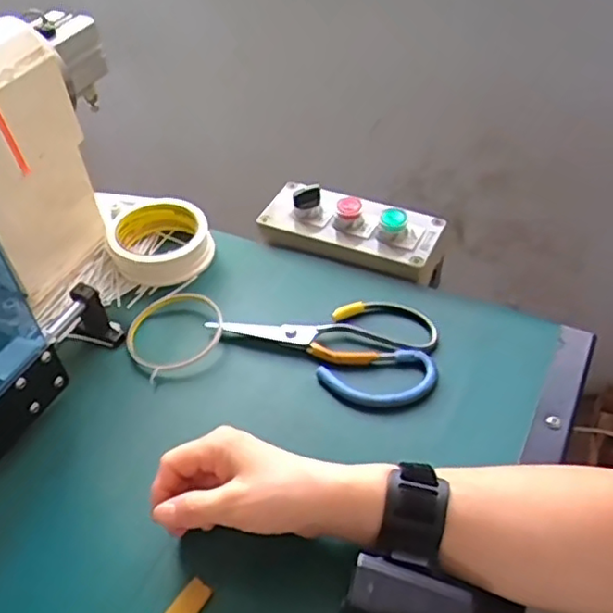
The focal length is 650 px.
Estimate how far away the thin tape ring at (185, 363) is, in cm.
56.2
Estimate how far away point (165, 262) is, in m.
0.609
